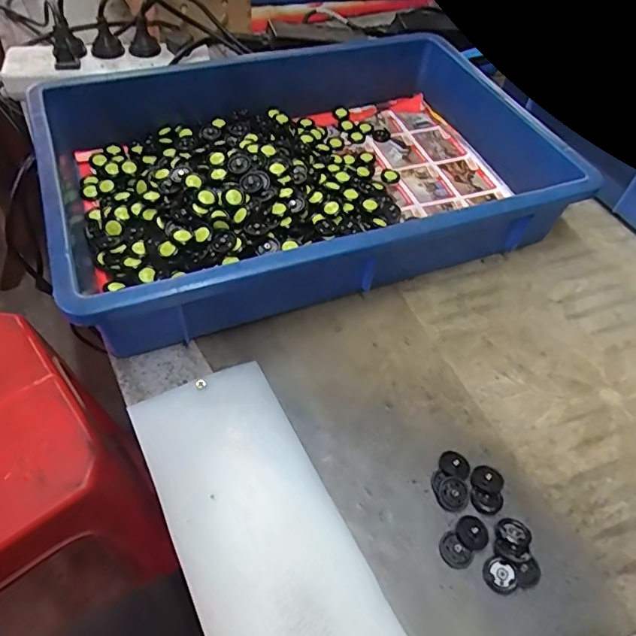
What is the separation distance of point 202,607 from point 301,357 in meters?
0.175

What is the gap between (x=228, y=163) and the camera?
432mm

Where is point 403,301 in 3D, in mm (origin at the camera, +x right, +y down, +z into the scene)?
(71, -14, 419)

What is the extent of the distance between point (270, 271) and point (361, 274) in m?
0.086

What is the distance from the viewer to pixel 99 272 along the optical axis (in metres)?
0.400

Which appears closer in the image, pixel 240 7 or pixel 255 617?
pixel 255 617

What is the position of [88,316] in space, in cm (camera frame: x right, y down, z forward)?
(-13.8, -0.1, 30.1)

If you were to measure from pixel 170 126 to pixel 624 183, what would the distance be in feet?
1.430

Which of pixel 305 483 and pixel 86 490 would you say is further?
pixel 86 490

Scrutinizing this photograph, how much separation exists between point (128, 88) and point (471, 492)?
0.437 meters

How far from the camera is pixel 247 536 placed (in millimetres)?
292

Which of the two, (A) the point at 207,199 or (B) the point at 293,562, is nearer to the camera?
(B) the point at 293,562

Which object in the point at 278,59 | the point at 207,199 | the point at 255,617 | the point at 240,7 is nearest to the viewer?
the point at 255,617

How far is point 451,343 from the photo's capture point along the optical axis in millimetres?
397

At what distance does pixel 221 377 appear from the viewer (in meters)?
0.354

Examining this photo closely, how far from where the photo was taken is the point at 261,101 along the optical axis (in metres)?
0.511

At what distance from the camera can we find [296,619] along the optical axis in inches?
10.52

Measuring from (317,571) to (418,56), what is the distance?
1.683 ft

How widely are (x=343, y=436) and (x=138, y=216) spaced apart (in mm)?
243

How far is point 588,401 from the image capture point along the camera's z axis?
371 mm

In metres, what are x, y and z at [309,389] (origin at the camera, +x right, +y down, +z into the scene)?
(-0.006, 0.052, 0.363)

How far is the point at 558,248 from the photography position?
0.471m

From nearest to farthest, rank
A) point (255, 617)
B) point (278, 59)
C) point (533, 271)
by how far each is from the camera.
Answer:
point (255, 617)
point (533, 271)
point (278, 59)
